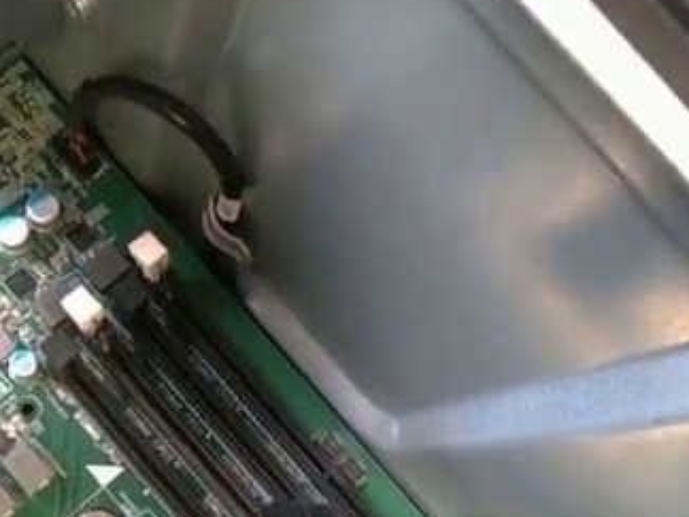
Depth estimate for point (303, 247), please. 7.0in
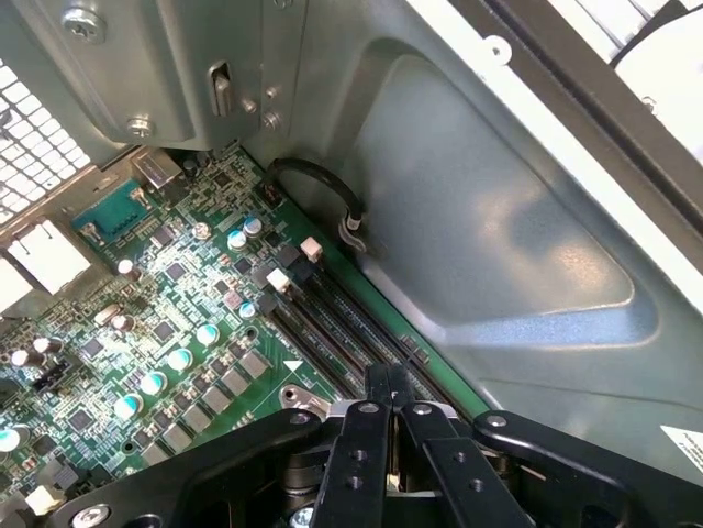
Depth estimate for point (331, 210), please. 7.5in
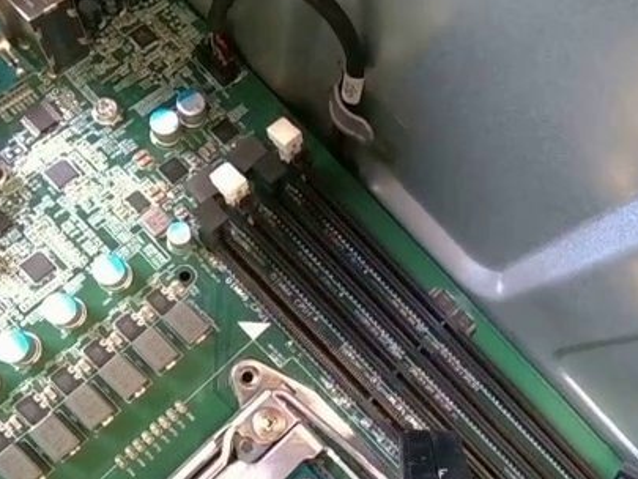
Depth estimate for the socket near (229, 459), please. 6.2in
